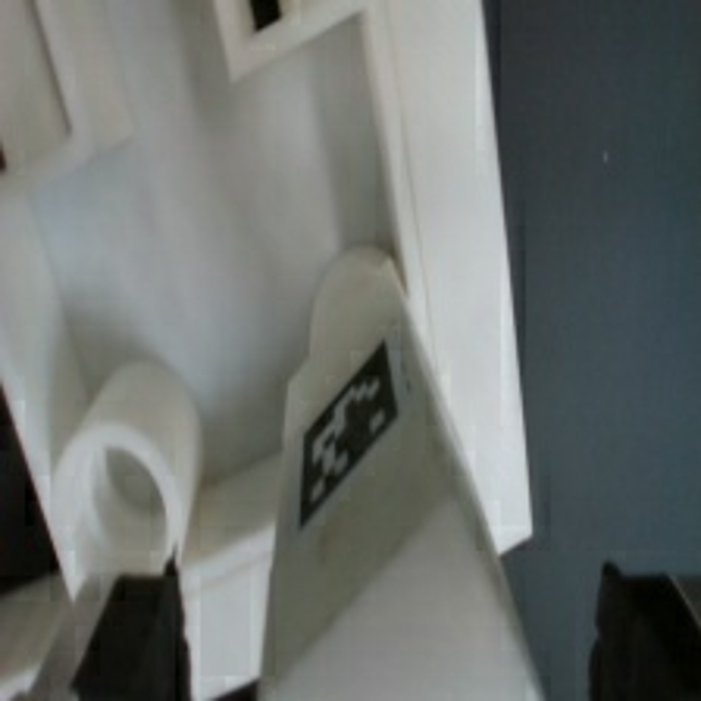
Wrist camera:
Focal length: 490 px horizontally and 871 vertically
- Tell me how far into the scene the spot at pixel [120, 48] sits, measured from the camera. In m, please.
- around 0.130 meters
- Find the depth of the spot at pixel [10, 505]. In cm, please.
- around 15.4 centimeters
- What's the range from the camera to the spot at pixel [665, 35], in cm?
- around 14.2 centimeters
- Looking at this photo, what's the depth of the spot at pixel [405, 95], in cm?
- around 11.2 centimeters
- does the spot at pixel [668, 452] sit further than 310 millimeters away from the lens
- no
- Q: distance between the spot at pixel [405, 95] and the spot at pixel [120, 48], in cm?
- around 7.6 centimeters
